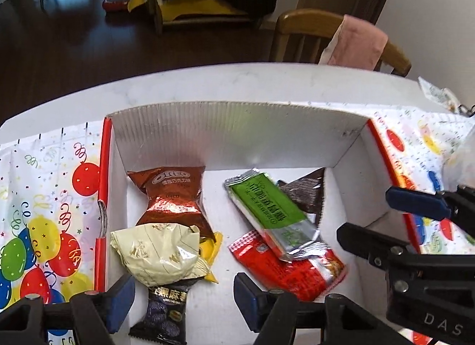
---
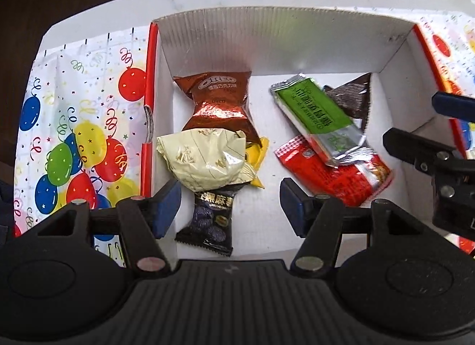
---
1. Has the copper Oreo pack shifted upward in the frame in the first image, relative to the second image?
no
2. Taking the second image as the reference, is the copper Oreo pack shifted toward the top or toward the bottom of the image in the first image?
toward the bottom
